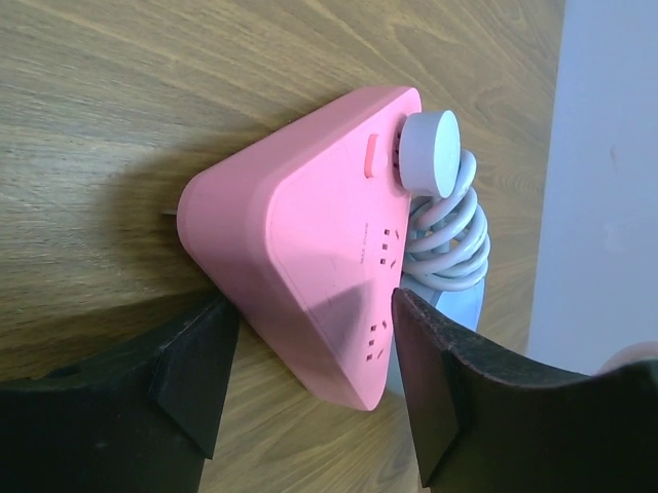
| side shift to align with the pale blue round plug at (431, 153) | right by 4.3 centimetres |
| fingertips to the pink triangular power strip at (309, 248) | 3.7 centimetres |
